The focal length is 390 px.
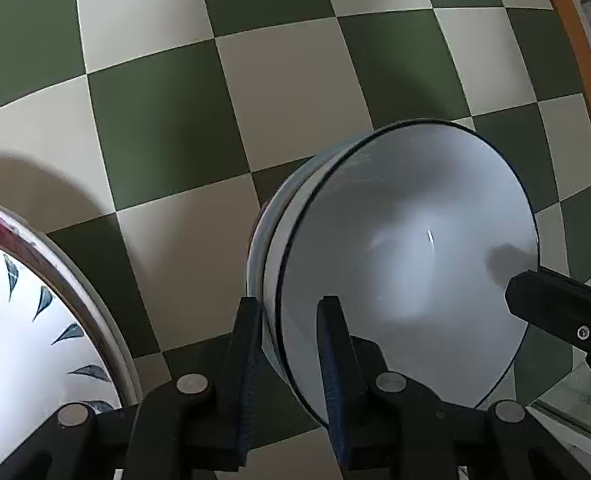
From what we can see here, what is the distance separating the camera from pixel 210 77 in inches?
7.69

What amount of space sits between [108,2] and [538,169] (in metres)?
0.314

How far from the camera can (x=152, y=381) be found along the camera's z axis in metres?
0.202

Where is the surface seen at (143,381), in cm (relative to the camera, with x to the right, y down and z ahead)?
(-8.5, 8.1, 20.1)

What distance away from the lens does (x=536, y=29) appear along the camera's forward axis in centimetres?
24.7

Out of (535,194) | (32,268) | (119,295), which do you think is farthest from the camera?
(535,194)

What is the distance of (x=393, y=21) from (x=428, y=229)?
14.8 centimetres

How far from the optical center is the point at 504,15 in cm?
23.8

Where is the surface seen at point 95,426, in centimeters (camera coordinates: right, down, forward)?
(-4.0, 3.9, 6.7)

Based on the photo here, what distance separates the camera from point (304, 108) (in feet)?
0.684

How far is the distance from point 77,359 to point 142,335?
0.138 feet

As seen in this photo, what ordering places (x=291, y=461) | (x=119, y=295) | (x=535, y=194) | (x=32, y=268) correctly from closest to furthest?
(x=32, y=268), (x=119, y=295), (x=291, y=461), (x=535, y=194)

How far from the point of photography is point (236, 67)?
0.650 ft

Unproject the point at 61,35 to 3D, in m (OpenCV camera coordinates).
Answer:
(-0.134, -0.114, 0.173)

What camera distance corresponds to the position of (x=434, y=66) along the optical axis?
0.226 meters

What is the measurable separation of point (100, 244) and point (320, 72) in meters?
0.155

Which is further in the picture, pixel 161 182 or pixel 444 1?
pixel 444 1

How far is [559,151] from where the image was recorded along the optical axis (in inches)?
10.15

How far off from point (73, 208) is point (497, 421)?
0.672 feet

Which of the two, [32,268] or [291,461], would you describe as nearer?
[32,268]

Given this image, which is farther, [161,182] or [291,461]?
[291,461]

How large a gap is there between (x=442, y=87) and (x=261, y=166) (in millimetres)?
129

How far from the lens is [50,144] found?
0.585 ft
